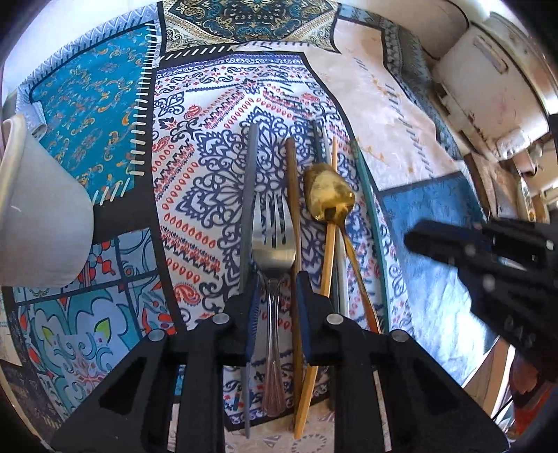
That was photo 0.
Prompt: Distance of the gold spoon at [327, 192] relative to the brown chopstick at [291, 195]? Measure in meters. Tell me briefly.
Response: Approximately 0.025 meters.

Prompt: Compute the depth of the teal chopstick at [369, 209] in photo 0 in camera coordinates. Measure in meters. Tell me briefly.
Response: Roughly 0.162 meters.

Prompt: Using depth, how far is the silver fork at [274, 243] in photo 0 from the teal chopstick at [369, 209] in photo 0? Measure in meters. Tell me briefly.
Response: Roughly 0.089 meters.

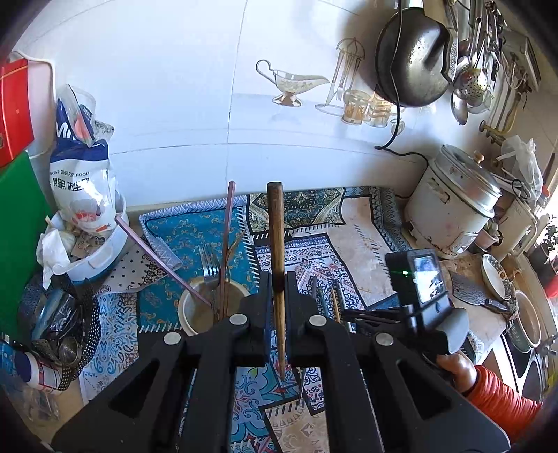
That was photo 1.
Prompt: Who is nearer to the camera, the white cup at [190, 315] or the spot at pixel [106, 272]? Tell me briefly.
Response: Going with the white cup at [190, 315].

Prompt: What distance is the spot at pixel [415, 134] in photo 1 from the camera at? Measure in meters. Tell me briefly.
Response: Somewhere near 0.447 meters.

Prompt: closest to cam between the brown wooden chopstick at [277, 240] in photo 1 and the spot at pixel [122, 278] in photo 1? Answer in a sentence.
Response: It looks like the brown wooden chopstick at [277, 240] in photo 1 is nearer.

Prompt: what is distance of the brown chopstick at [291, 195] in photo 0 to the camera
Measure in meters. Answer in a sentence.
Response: The brown chopstick at [291, 195] in photo 0 sits about 0.148 meters away.

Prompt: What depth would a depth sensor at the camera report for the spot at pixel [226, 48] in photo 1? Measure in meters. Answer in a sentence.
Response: It's about 0.237 meters away.

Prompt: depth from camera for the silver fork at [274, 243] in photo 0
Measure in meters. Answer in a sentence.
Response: It's about 0.121 meters away.

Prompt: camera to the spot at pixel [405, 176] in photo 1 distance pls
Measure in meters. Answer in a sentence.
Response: Its depth is about 0.552 meters.

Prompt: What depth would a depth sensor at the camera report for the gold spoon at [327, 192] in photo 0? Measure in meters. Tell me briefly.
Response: Depth: 0.138 meters.

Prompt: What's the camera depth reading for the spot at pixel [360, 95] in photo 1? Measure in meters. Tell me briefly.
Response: Roughly 0.347 meters.

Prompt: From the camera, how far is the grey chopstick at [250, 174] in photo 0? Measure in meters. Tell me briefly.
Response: About 0.145 meters.

